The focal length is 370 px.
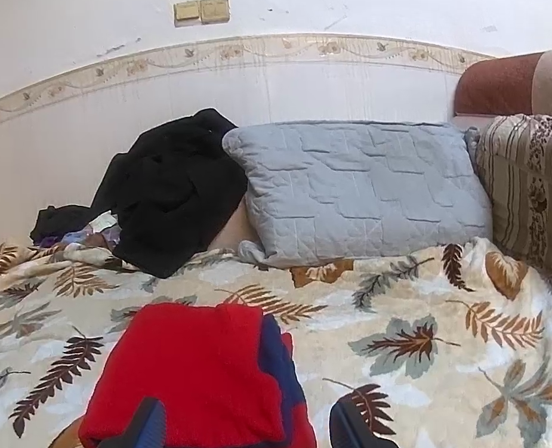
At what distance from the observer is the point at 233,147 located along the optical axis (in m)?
0.830

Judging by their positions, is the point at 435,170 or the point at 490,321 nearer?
the point at 490,321

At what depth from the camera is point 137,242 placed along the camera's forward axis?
0.783 meters

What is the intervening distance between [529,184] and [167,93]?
100.9 centimetres

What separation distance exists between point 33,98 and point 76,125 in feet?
0.715

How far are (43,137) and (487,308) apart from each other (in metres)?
1.352

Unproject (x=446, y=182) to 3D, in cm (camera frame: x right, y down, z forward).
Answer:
(39.5, -11.2, 79.5)

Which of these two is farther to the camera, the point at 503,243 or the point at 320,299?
the point at 503,243

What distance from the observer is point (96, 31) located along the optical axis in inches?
39.78

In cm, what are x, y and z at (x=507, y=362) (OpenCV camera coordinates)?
(30.7, 15.9, 38.4)

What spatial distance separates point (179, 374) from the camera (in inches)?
12.63

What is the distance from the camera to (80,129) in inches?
42.68

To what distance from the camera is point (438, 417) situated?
308 mm

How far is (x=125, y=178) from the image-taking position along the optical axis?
952mm

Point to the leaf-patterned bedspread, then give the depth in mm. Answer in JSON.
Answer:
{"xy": [447, 364], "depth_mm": 399}

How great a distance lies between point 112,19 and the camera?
1.007 meters

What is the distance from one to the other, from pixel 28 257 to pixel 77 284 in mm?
267

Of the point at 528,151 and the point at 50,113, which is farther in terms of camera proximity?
the point at 50,113
